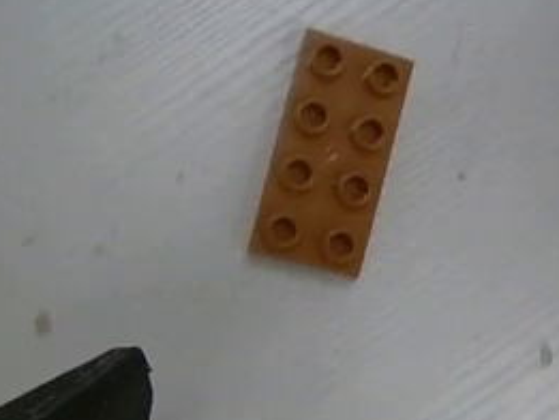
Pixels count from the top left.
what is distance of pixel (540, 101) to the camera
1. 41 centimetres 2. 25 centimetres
2.

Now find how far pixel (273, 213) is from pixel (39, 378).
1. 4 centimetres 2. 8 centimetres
2.

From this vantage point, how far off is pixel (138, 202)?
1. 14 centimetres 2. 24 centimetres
2.

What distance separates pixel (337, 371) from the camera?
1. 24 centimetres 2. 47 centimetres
1.

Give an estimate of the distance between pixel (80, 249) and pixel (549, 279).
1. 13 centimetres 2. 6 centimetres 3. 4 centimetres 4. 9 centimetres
1.

